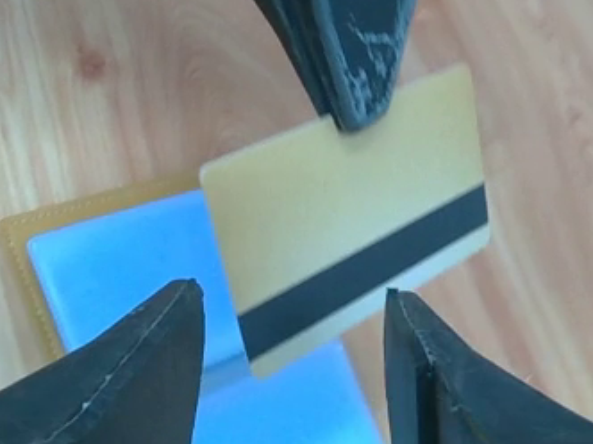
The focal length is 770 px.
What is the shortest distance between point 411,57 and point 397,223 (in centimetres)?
21.9

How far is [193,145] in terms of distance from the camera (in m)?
0.319

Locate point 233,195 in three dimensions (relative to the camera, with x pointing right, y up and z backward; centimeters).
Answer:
(-1.3, 0.6, -16.3)

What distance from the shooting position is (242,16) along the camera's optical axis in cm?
35.9

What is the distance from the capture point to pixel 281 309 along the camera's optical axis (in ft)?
0.571

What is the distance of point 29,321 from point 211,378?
0.215 ft

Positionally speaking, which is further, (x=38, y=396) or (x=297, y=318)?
(x=297, y=318)

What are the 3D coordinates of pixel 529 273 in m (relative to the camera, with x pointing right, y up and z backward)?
(0.111, -0.024, -0.360)

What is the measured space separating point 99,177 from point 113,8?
3.31 inches

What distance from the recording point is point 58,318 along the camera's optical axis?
25.6 cm

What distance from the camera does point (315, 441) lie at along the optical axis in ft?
0.903

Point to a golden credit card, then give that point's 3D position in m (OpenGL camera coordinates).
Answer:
[349,216], at (0.013, 0.001, -0.181)

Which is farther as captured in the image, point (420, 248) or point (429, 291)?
point (429, 291)

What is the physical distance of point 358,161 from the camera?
180 mm

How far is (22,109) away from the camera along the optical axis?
298 mm

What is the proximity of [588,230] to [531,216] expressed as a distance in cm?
3.5

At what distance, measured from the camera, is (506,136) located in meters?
0.393

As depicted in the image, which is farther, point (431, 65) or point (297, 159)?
point (431, 65)
